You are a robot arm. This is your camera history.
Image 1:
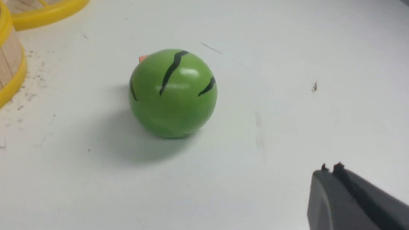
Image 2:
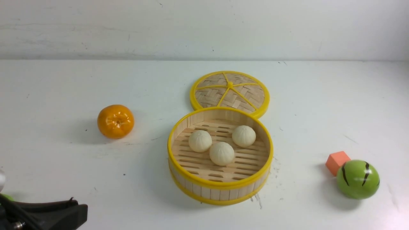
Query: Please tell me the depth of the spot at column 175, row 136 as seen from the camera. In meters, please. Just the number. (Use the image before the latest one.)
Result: 0.286
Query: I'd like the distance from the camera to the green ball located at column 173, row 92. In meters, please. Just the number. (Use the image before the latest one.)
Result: 0.255
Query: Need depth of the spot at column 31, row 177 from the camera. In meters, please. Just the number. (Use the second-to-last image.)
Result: 0.264
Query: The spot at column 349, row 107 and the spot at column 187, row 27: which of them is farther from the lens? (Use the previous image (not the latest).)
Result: spot at column 187, row 27
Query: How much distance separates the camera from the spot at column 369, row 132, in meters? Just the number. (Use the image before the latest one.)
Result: 0.315
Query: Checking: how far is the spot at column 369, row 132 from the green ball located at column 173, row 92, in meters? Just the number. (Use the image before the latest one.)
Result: 0.189
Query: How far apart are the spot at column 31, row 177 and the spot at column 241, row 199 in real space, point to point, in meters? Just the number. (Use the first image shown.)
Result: 0.165
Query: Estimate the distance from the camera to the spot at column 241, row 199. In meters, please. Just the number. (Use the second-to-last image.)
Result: 0.255
